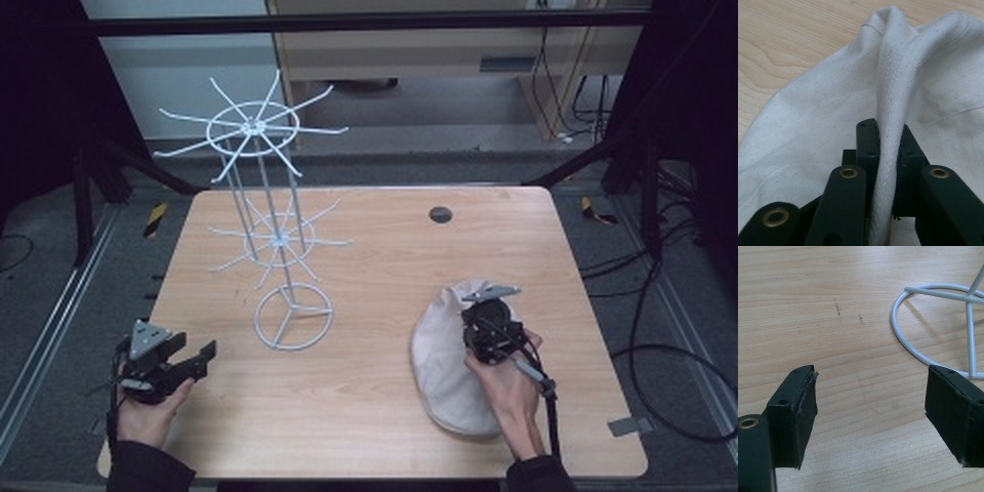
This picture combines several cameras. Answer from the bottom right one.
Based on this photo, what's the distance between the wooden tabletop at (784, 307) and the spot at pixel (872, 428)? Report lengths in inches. 6.2 inches
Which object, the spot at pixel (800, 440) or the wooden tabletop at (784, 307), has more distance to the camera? the wooden tabletop at (784, 307)
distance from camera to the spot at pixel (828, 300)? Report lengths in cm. 24.3 centimetres
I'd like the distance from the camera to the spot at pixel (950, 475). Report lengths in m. 0.146 metres
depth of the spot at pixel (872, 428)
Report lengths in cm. 16.0 centimetres
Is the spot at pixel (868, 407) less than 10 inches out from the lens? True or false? true
